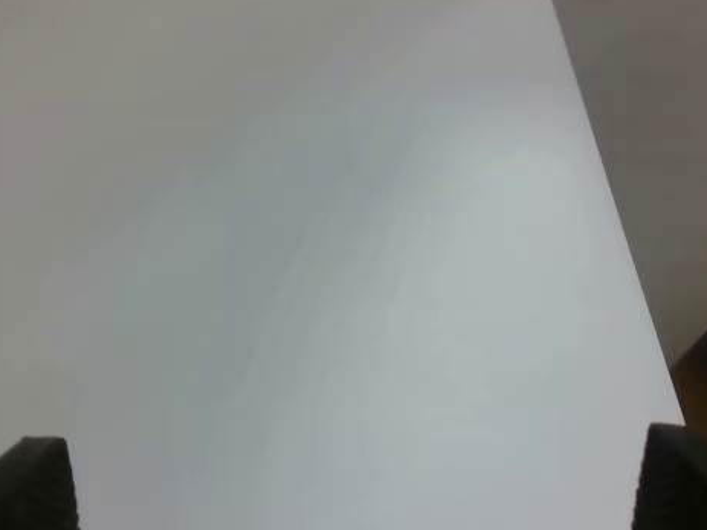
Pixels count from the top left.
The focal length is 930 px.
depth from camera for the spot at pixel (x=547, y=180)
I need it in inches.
22.6 inches

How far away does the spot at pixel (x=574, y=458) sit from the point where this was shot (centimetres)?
43.7 centimetres

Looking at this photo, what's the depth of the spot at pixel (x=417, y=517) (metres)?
0.392 metres

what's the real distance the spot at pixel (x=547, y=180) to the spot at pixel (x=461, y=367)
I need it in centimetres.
17.0 centimetres

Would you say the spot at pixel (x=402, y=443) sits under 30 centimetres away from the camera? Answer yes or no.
no

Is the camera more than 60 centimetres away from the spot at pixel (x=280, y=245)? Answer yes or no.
no

